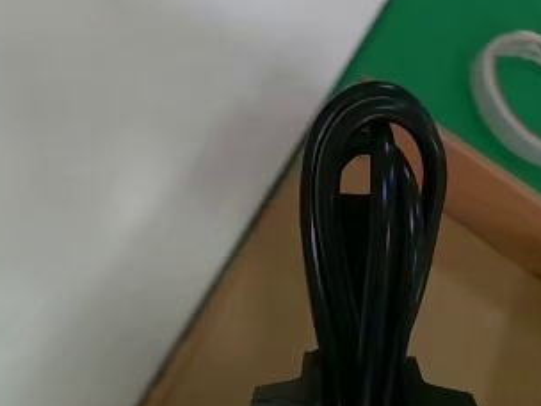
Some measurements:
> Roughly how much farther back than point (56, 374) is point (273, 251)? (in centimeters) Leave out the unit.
4.7
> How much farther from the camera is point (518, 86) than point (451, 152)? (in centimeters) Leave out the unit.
9.5
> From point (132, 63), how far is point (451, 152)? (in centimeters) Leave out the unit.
16.3
